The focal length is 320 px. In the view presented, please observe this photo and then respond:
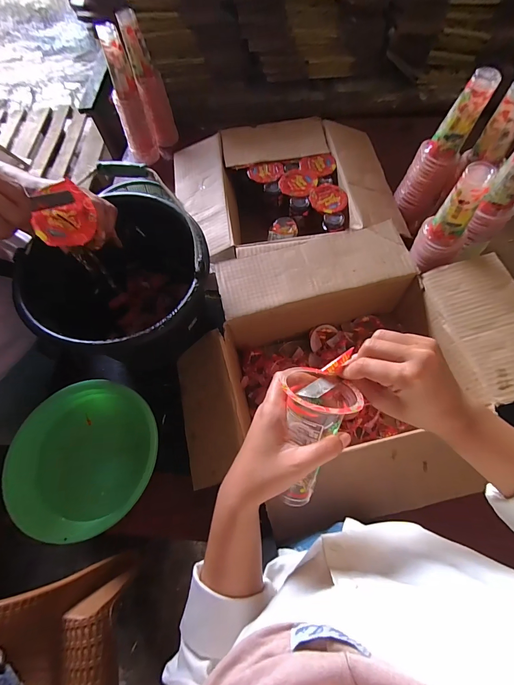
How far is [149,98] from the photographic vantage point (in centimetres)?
78.3

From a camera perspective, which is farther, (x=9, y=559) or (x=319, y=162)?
(x=9, y=559)

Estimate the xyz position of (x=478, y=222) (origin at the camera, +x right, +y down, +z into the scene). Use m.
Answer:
(0.376, -0.205, 0.535)

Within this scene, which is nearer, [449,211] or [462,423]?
[462,423]

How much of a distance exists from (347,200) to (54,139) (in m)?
2.162

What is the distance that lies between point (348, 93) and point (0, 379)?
107.7 cm

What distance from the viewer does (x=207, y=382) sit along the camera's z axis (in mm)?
507

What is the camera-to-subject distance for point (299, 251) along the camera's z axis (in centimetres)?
55.8

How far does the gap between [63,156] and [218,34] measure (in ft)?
4.997

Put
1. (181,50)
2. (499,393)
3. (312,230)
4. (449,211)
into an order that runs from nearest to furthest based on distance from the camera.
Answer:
(499,393)
(449,211)
(312,230)
(181,50)

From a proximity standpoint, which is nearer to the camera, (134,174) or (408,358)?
(408,358)

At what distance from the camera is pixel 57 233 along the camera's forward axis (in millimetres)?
388

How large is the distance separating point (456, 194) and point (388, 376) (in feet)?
1.207

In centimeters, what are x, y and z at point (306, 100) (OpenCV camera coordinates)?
(13.5, -66.3, 86.2)

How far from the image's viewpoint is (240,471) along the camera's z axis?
27.1 centimetres

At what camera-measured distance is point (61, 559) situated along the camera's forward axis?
105.5 cm

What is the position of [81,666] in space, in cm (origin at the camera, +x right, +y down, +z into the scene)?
(-39.5, 73.3, 71.1)

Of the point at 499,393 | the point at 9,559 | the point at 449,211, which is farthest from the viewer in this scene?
the point at 9,559

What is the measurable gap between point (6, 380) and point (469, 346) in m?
0.743

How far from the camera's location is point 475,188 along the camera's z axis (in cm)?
43.8

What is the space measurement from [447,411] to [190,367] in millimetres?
386

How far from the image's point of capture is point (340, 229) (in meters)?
0.599

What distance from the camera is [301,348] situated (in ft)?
2.016
